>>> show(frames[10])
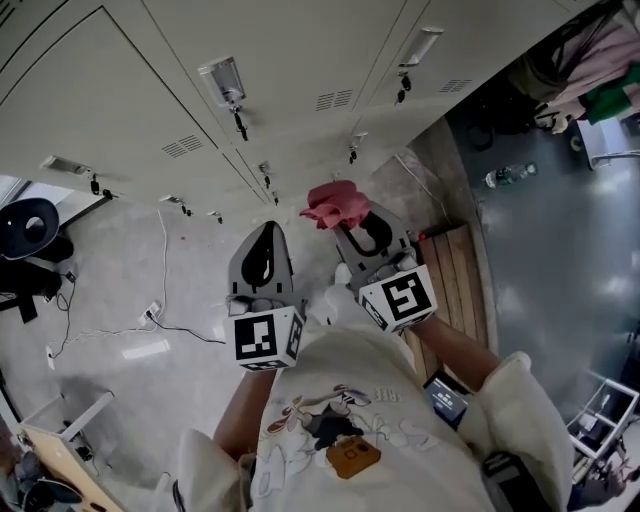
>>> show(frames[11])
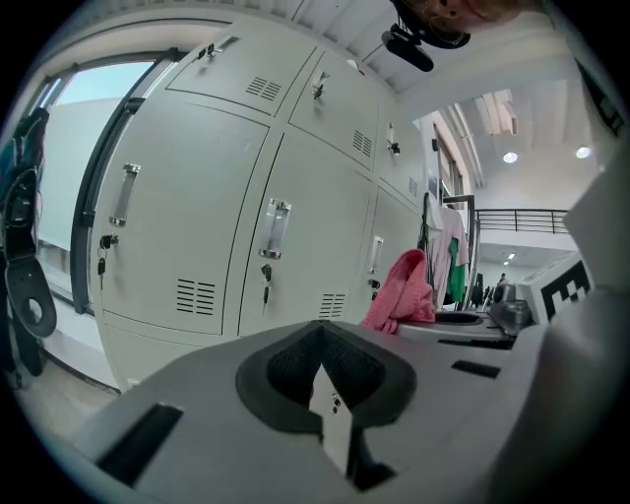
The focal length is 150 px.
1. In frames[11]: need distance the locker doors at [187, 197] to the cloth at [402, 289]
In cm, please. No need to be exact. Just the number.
33
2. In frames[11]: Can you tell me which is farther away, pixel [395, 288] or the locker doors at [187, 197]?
locker doors at [187, 197]
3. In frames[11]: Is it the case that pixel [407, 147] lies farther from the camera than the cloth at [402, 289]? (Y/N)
Y.
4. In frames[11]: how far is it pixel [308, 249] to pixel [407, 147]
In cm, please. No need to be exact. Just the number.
59
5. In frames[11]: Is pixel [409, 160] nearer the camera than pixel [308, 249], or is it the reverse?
pixel [308, 249]
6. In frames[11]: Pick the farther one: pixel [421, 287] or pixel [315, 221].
pixel [315, 221]
